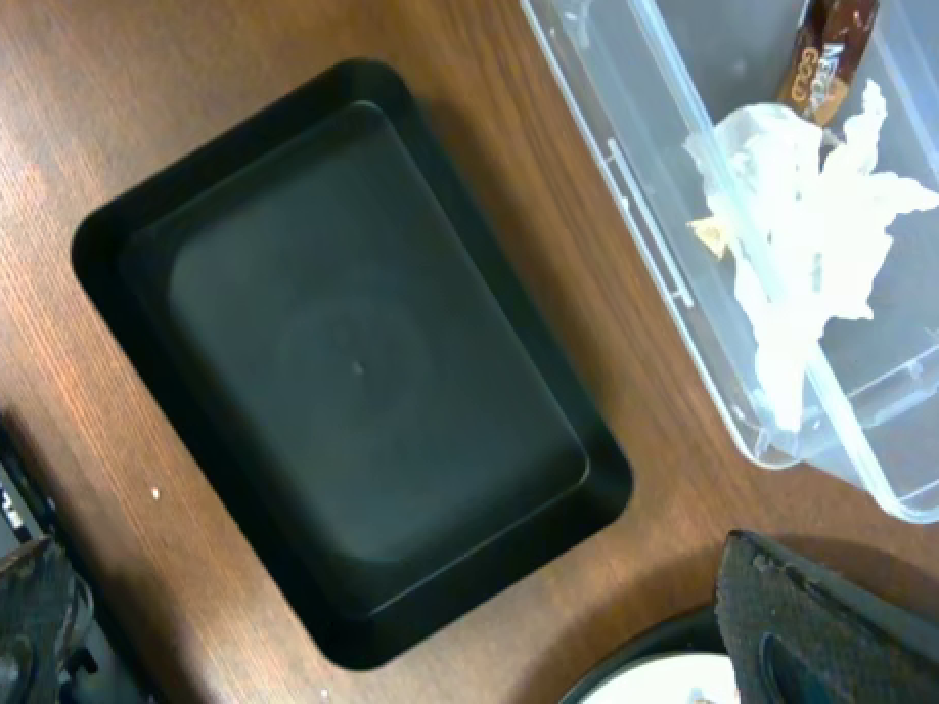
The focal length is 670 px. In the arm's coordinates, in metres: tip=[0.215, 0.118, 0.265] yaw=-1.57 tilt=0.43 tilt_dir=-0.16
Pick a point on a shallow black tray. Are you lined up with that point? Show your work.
Shallow black tray: pixel (297, 275)
Going straight down, the gripper lands at: (364, 382)
Error right in the image ≈ -0.037 m
Error up in the image ≈ 0.058 m
Image right, in the arm's axes = (cos(yaw), sin(yaw)) = (cos(-1.57), sin(-1.57)) = (0.001, -1.000)
Image up, in the arm's axes = (-sin(yaw), cos(yaw)) = (1.000, 0.001)
Move = error right × image right + error up × image up = -0.037 × (0.001, -1.000) + 0.058 × (1.000, 0.001) = (0.058, 0.037) m
New position = tip + move = (0.215, 0.118) + (0.058, 0.037) = (0.273, 0.155) m
Distance to move = √(0.058² + 0.037²) = 0.069 m
Lined up (within 0.02 m)? 0.069 ≥ 0.02, so no
